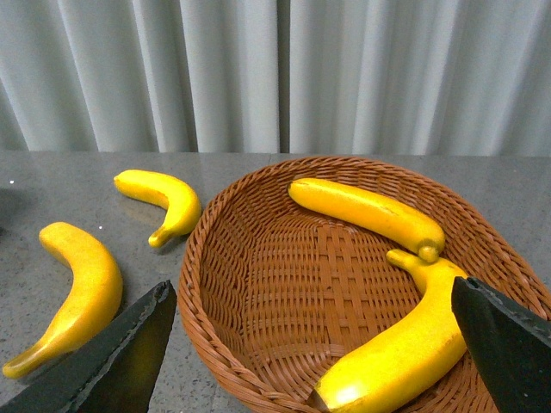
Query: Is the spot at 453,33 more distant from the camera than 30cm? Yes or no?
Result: Yes
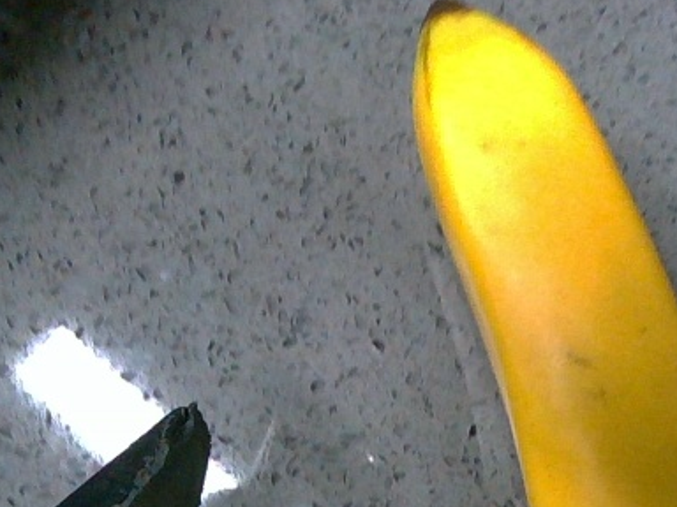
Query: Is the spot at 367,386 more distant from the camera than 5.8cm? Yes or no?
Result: Yes
